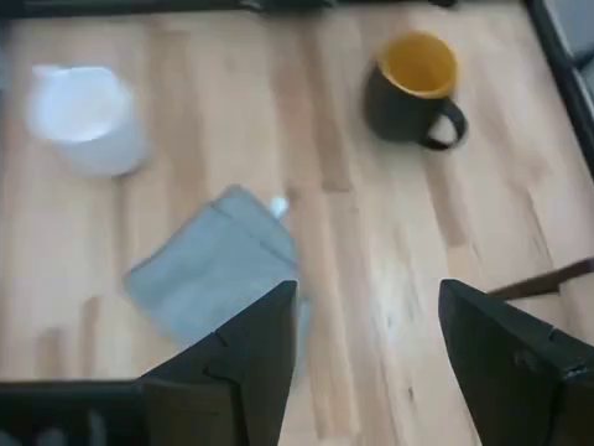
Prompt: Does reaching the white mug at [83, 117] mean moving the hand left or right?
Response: left

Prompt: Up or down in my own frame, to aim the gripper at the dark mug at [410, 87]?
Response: up

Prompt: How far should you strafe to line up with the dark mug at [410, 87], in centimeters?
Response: right by 7.8 cm

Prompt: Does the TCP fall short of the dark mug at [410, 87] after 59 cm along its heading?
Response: no

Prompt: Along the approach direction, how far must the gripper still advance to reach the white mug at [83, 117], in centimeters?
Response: ~29.8 cm

